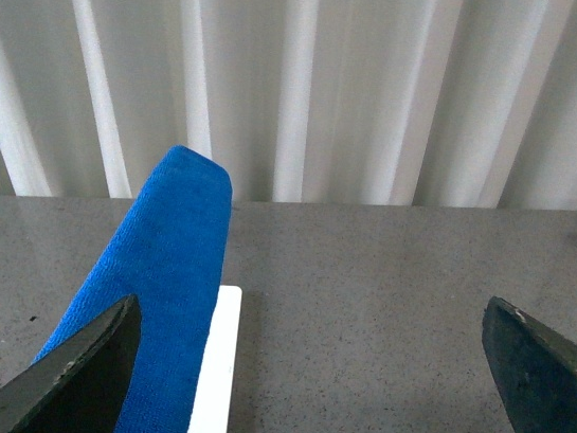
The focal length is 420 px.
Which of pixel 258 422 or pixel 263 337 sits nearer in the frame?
pixel 258 422

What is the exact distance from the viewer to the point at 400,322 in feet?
1.602

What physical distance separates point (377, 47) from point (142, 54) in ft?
1.110

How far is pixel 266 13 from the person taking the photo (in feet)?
1.902

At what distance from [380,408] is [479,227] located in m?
0.407

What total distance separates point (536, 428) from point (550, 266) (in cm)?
61.5

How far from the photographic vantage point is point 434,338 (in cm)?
47.1

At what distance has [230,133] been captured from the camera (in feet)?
2.132

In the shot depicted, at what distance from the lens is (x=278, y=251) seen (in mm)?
594

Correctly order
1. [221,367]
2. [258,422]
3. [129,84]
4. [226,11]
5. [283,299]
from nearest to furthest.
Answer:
[258,422] → [221,367] → [283,299] → [226,11] → [129,84]

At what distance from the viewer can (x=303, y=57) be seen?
579 millimetres

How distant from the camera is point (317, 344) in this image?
45.0cm

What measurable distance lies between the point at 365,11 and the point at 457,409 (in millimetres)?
506

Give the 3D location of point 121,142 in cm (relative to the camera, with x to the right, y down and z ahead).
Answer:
(-25.5, -11.3, 63.3)

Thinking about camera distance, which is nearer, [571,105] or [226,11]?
[226,11]

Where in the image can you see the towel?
(159, 302)

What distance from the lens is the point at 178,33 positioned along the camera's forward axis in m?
0.575

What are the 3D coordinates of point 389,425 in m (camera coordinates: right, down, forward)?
(0.089, 0.186, 0.374)
